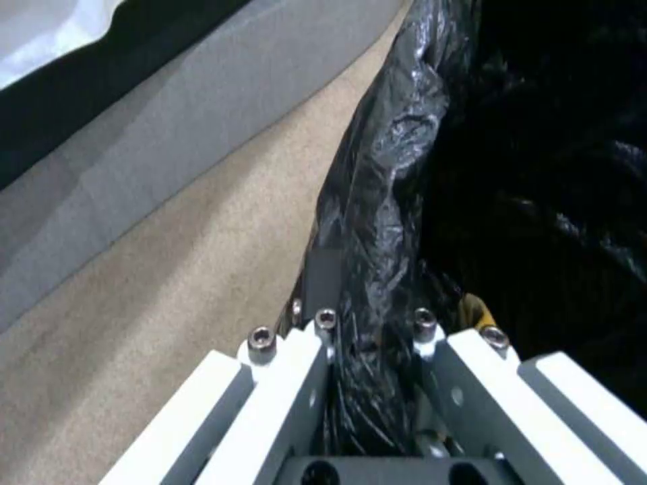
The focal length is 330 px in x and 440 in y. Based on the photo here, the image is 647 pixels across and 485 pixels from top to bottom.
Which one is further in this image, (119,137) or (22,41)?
(119,137)

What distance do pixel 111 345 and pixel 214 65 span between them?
33.4cm

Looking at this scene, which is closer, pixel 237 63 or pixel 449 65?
pixel 449 65

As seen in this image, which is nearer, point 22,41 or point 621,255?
point 621,255

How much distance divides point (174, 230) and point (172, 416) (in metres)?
0.510

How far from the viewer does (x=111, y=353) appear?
0.432m

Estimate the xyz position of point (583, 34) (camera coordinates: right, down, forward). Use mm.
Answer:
(141, -84, 176)

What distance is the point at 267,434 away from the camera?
67 millimetres

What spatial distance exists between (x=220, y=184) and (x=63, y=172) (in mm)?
234

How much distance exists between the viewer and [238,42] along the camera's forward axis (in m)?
0.513

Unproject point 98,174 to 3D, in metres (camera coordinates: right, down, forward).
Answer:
(-0.299, -0.067, 0.434)

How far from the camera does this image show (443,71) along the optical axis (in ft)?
0.417

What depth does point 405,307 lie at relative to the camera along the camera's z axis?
0.099 metres

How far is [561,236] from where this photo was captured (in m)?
0.222

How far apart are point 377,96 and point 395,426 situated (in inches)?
3.29

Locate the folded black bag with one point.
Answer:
(384, 201)

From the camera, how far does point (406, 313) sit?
3.90 inches

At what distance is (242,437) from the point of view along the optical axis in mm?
66
